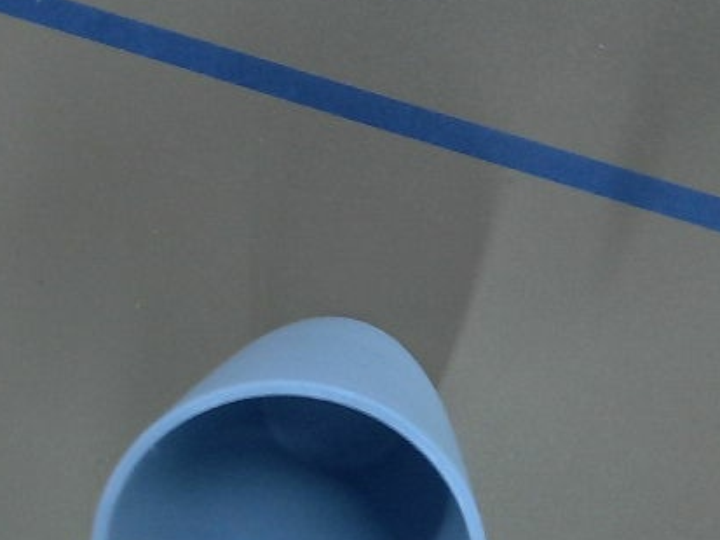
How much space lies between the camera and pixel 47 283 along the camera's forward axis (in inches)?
10.49

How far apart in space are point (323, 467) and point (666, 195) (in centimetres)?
13.6

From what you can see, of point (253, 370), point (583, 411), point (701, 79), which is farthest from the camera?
point (583, 411)

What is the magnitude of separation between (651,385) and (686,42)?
10.7cm

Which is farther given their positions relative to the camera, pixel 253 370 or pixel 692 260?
pixel 692 260

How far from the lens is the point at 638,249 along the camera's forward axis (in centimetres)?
25.4

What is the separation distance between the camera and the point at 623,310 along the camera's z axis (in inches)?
10.13

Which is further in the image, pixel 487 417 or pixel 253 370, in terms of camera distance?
pixel 487 417

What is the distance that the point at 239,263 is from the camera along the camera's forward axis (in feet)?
0.859

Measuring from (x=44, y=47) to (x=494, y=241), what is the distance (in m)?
0.156

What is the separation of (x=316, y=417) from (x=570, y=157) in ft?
0.372

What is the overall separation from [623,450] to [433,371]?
2.63 inches

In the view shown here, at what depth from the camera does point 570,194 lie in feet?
0.826

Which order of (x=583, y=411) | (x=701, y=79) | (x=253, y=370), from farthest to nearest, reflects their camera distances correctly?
(x=583, y=411)
(x=701, y=79)
(x=253, y=370)

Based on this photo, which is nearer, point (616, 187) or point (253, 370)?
point (253, 370)

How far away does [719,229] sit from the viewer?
9.89 inches

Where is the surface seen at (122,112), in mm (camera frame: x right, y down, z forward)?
(-76, -51, 255)

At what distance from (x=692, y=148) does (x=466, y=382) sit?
0.332ft

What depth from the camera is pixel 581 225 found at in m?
0.253

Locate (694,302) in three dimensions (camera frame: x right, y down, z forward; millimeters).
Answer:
(105, 10, 255)

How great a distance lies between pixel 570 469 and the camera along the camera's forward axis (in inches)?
10.55

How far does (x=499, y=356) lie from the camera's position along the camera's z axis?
0.861 feet

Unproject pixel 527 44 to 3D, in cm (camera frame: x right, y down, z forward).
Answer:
(5.1, -6.9, 24.5)
